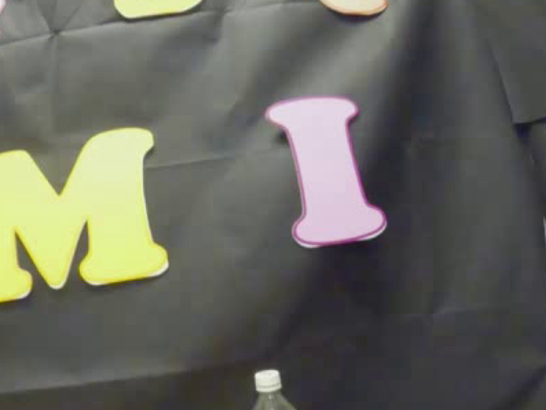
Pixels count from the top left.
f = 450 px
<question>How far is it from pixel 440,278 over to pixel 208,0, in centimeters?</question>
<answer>I'd say 83 centimeters.</answer>
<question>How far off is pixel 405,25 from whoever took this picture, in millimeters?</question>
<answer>About 905 millimeters from the camera.</answer>
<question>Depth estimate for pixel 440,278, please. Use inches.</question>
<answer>Somewhere near 31 inches.</answer>
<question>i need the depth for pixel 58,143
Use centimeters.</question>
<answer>77 centimeters.</answer>
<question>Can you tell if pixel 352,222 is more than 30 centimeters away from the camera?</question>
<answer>Yes</answer>
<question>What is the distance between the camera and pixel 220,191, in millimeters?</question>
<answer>Estimated at 770 millimeters.</answer>
